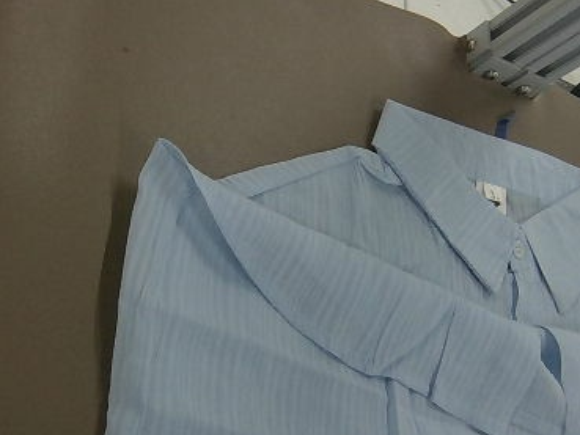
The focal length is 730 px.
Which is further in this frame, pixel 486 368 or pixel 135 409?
pixel 486 368

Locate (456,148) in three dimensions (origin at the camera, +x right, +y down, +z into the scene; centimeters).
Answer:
(11.1, -4.7, 50.6)

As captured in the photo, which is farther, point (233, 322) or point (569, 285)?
point (569, 285)

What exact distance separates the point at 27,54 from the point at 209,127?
0.105 metres

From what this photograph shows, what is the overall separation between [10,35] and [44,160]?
70mm

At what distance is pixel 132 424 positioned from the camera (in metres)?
0.323

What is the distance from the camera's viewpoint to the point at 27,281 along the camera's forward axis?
12.57 inches

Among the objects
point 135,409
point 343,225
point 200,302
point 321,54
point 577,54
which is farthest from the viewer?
point 577,54

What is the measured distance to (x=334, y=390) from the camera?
38.9 cm

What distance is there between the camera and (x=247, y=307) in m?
0.378

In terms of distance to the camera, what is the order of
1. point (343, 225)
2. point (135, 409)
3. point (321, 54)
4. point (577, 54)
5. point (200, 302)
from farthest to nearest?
point (577, 54) → point (321, 54) → point (343, 225) → point (200, 302) → point (135, 409)

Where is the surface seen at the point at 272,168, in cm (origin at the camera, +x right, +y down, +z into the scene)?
(-1.0, -2.8, 41.9)

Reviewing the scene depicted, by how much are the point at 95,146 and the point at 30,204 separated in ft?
0.156

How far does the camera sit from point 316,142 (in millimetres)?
444

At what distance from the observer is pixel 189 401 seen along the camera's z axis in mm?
342

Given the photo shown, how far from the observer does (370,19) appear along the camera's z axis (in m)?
0.507

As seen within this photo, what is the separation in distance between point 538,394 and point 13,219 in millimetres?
324

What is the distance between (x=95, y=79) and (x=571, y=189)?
1.180 ft

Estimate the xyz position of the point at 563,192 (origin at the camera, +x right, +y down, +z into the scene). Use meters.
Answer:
(0.196, -0.018, 0.551)

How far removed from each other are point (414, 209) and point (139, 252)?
0.191 meters

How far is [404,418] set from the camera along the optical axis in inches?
16.00

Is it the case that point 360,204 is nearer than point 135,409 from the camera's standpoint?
No

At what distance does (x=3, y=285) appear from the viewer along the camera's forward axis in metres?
0.313
